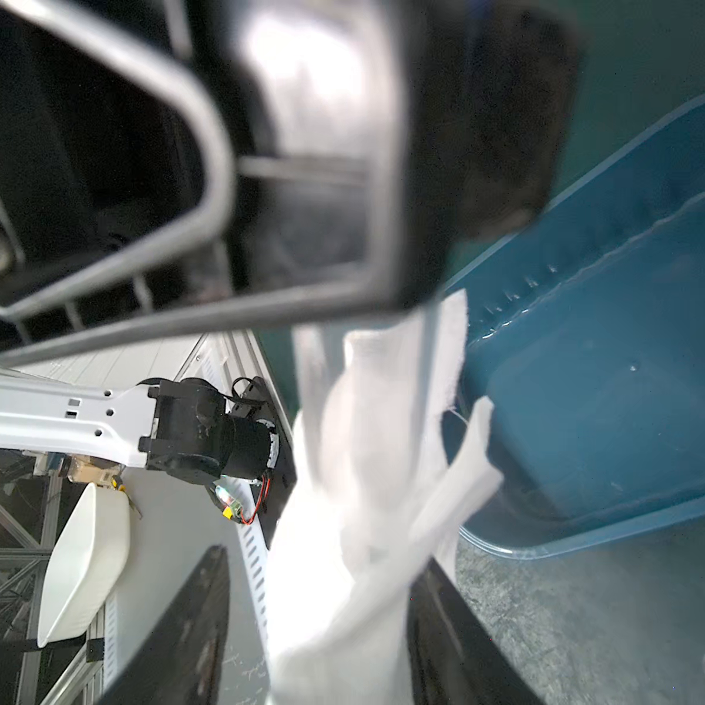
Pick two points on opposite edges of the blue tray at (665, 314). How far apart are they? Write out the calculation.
Physical size: about 18.3 cm
Edge pixels: (651, 128), (673, 523)
Size in pixels = sqrt((673 - 651)^2 + (523 - 128)^2) = 396 px
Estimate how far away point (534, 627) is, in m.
0.23
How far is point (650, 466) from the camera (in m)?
0.22
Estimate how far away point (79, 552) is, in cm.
70.1
